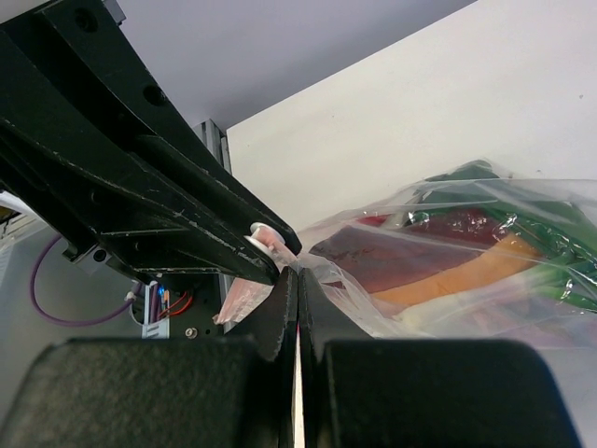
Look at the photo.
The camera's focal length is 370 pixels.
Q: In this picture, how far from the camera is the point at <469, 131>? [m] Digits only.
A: 0.43
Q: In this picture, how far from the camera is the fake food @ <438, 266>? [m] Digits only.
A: 0.32
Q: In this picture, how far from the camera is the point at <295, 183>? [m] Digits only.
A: 0.50
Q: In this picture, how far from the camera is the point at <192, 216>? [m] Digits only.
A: 0.13
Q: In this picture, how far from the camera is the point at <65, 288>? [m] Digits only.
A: 0.57
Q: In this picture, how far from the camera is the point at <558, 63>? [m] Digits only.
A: 0.43
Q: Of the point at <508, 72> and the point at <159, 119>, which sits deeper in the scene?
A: point at <508, 72>
